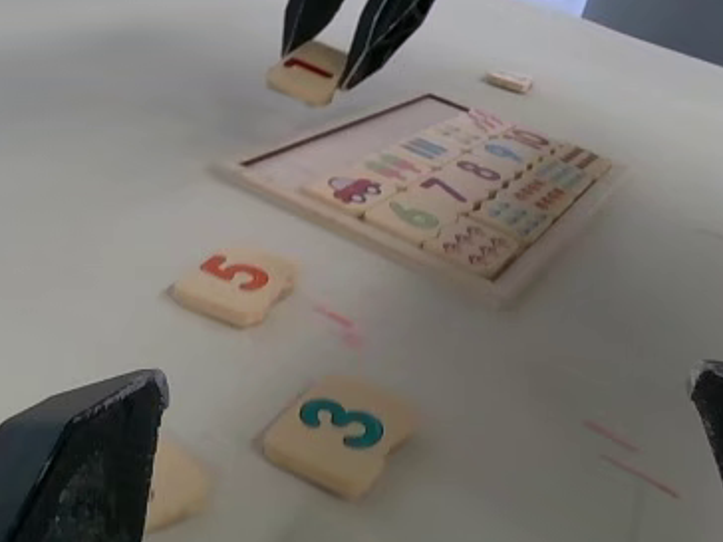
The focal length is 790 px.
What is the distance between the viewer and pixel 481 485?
7.32 inches

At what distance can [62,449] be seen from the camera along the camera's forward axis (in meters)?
0.071

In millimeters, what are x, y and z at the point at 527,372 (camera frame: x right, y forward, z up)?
(50, 235, -31)

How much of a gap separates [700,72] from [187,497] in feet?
2.210

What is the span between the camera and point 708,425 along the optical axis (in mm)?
99

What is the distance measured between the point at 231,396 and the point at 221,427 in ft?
0.039

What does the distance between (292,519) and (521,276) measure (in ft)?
0.495

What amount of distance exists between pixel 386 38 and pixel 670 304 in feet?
0.516

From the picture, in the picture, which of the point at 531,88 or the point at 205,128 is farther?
the point at 531,88

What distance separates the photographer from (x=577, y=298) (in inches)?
11.15

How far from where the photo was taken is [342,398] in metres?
0.201

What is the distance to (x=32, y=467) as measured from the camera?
0.068 m

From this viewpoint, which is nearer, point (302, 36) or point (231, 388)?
point (231, 388)

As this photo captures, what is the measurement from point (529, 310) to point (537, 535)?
0.343 feet

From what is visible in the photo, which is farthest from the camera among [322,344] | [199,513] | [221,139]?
[221,139]

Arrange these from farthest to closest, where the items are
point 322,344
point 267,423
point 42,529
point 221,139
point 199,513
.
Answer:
point 221,139 → point 322,344 → point 267,423 → point 199,513 → point 42,529

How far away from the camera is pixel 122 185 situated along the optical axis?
0.279 metres

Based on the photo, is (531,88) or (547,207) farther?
(531,88)

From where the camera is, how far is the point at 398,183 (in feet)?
1.075

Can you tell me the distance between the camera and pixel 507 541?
172 mm

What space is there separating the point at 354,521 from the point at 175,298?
9.1cm

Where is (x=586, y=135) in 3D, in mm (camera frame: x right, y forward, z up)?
(134, 468, 80)

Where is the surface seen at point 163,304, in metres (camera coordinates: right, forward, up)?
(-0.057, 0.221, -0.010)
